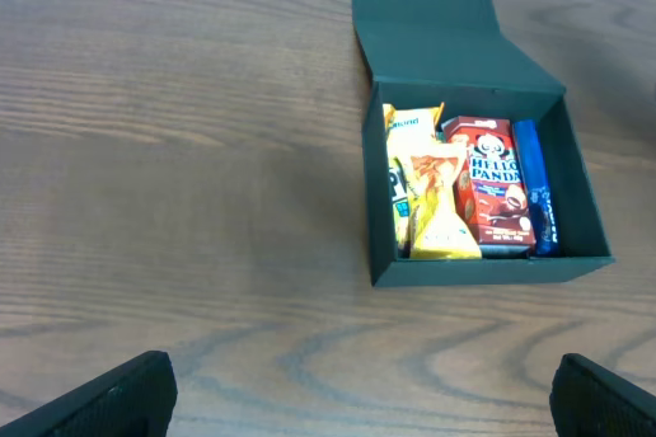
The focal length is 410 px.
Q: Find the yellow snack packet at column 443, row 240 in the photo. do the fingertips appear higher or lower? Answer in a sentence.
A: In the photo, the fingertips appear lower than the yellow snack packet at column 443, row 240.
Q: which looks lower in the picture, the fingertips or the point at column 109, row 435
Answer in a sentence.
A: In the picture, the point at column 109, row 435 appears lower than the fingertips.
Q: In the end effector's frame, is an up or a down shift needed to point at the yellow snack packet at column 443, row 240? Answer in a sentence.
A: For pointing at the yellow snack packet at column 443, row 240, the required vertical shift in the end effector's frame is down.
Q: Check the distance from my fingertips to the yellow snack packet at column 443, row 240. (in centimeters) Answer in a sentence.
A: Measured at the fingertips, my distance to the yellow snack packet at column 443, row 240 is 27.4 cm.
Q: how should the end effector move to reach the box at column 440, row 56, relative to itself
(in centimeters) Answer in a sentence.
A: To touch the box at column 440, row 56, the robot must shift its gripper 8.7 cm to the right, 4.4 cm up and 41.7 cm forward.
